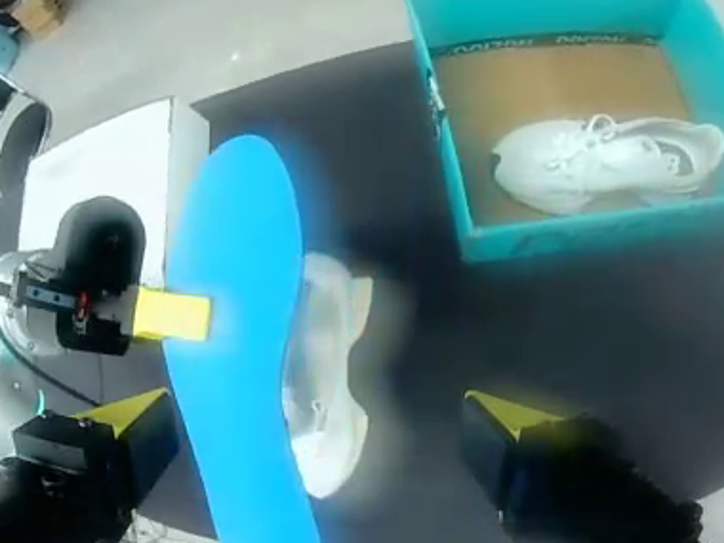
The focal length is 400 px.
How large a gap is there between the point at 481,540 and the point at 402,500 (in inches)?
4.83

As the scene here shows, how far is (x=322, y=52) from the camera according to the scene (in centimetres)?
139.0

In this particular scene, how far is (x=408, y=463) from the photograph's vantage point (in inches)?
17.82

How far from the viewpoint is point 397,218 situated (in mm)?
489

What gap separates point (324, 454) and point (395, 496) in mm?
126

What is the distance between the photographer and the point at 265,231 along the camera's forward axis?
19.4 cm

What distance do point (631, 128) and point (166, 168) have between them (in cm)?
55.5

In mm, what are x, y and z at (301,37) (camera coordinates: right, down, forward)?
(-226, -948, 1419)

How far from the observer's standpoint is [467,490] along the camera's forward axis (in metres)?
0.434

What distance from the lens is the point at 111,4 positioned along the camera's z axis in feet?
5.861

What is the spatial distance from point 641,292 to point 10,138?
1.866 meters

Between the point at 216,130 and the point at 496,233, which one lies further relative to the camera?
the point at 216,130

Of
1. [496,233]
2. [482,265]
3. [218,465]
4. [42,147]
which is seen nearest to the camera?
[218,465]

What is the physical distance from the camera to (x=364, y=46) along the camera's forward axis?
135.4 cm

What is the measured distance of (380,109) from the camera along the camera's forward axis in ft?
1.665

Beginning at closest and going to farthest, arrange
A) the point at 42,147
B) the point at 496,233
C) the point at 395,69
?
the point at 496,233
the point at 395,69
the point at 42,147

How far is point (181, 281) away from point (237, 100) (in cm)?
45.6

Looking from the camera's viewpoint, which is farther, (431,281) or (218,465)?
(431,281)

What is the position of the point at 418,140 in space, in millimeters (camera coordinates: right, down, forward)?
(74, -167, 492)

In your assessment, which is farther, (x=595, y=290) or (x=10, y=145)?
(x=10, y=145)

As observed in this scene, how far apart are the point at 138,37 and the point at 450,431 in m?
2.300

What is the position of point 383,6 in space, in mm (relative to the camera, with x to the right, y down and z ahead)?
(112, -1052, 1358)

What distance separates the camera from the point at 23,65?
200.8cm
